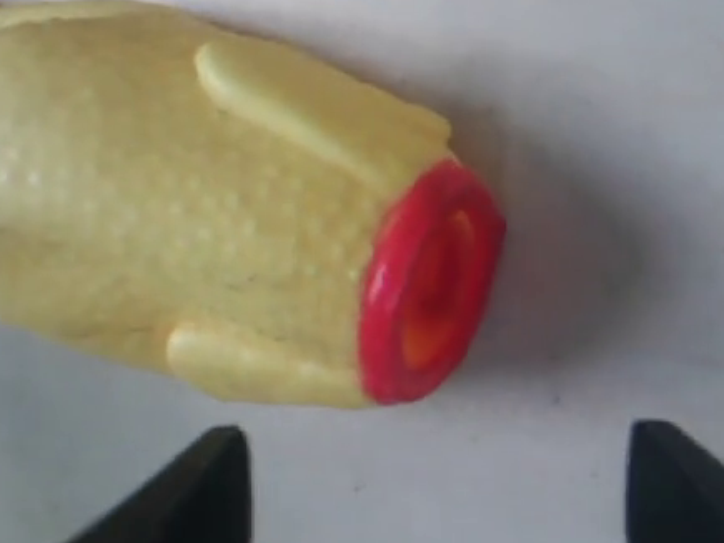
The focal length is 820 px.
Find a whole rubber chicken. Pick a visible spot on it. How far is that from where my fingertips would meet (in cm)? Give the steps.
Where the fingertips would meet: pixel (433, 482), depth ≈ 12.0 cm
Whole rubber chicken: pixel (153, 189), depth ≈ 14.8 cm
Forward = object depth - fingertip depth = 14.8 - 12.0 = 2.8 cm
Right of the fingertips ≈ -5.0 cm
Down from the fingertips ≈ -4.5 cm
Straight-line distance = sqrt(forward^2 + right^2 + down^2) = sqrt(2.8^2 + (-5.0)^2 + (-4.5)^2) = 7.3 cm
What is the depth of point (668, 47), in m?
0.167
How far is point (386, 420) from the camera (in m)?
0.205
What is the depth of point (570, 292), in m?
0.180
